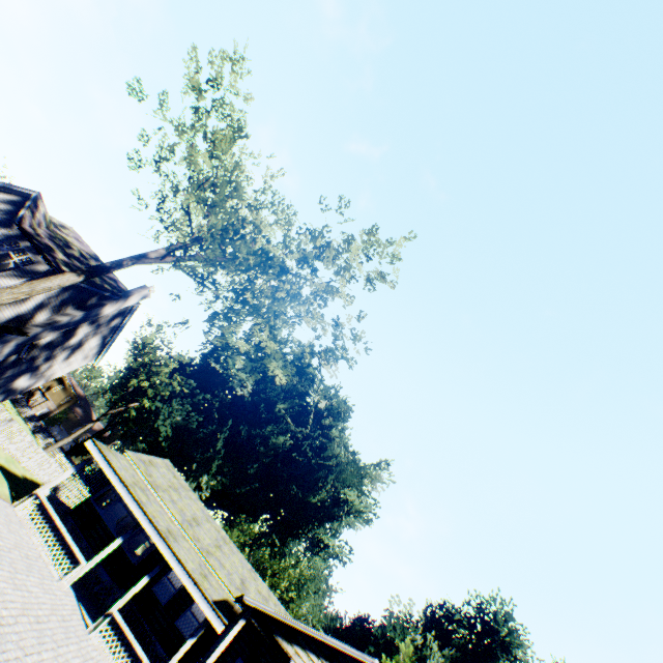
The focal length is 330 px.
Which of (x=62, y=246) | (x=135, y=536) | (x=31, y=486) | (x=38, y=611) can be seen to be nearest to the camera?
(x=38, y=611)

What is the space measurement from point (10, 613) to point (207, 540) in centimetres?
1273

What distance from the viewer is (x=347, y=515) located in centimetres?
4500

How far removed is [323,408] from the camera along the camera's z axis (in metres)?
50.1

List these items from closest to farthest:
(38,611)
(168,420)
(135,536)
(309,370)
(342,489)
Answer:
(38,611) → (135,536) → (168,420) → (342,489) → (309,370)

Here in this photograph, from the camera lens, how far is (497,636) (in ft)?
130

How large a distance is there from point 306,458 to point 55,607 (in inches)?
1501

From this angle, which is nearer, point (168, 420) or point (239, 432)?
point (168, 420)

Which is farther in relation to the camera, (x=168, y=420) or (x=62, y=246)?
(x=168, y=420)

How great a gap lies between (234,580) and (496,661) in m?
42.7

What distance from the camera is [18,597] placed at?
9.02 meters

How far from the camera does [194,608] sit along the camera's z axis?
2438 cm

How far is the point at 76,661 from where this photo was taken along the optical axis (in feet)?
32.1

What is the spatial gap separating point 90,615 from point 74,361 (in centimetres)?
1937

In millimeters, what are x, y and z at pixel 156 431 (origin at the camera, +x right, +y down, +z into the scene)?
(-24403, 13976, 46344)

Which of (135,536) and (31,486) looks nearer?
(135,536)

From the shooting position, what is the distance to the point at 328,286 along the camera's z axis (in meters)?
15.2

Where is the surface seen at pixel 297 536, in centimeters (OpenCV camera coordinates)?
(-501, 3047, 4938)

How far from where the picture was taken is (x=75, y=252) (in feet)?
84.3

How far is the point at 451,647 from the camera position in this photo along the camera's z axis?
38.8m

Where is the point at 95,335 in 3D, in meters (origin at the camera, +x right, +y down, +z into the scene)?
(-19.05, 0.29, 26.80)

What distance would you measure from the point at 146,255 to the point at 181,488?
15942mm

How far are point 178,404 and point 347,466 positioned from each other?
81.5ft
